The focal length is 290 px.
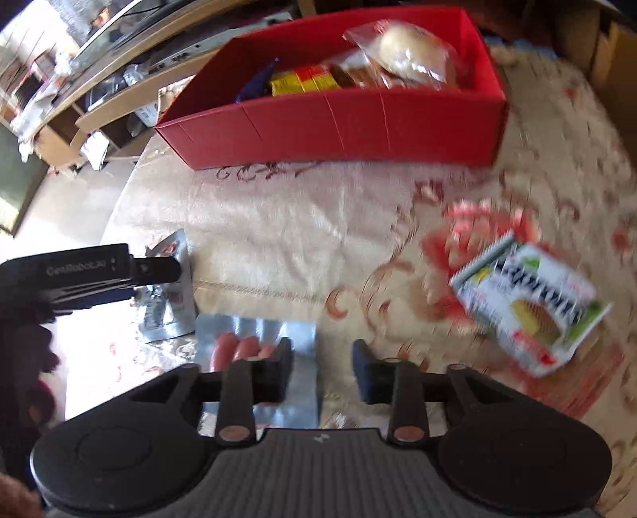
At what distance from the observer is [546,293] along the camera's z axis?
0.119 m

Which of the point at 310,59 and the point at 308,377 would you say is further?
the point at 310,59

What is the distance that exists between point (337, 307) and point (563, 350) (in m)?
0.133

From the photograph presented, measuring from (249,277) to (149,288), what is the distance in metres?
0.090

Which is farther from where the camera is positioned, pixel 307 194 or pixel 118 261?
pixel 307 194

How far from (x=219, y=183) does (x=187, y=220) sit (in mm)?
45

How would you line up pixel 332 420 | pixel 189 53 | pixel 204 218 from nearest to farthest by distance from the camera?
1. pixel 332 420
2. pixel 204 218
3. pixel 189 53

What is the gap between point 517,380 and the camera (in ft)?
0.449

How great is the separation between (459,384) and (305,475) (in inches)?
2.14

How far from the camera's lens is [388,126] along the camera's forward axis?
0.578 feet

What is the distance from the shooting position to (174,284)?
8.39 inches

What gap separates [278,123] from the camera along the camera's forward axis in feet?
0.639

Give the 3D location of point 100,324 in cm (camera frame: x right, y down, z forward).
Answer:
(-22.6, 4.9, 23.9)

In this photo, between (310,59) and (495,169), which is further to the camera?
(310,59)

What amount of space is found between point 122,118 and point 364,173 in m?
0.835

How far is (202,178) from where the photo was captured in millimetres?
265

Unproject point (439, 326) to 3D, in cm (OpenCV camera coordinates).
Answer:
(6.9, 2.9, 16.2)

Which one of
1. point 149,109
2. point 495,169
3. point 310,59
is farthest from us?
point 149,109

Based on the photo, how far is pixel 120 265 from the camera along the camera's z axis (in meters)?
0.126

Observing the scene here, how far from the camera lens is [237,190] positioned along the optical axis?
0.801 feet

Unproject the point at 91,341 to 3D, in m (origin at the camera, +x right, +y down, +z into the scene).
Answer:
(-0.240, 0.068, 0.237)

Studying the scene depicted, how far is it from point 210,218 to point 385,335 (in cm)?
17.2

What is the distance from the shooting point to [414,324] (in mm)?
167
